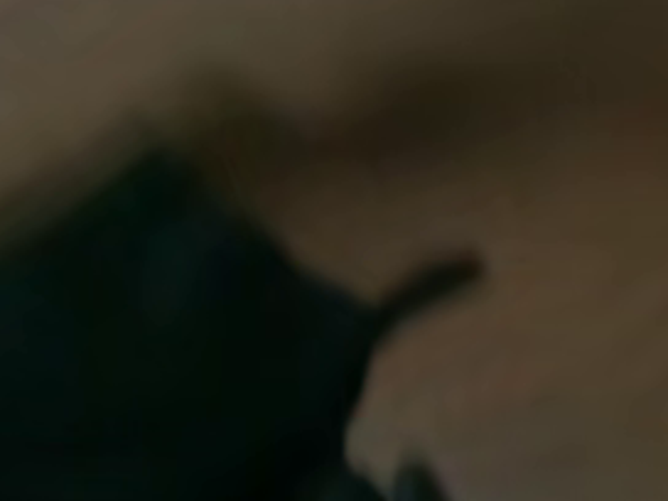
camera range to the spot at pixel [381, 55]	0.330 m
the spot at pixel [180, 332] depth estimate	0.328 m
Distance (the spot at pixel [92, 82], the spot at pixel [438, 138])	0.163 m
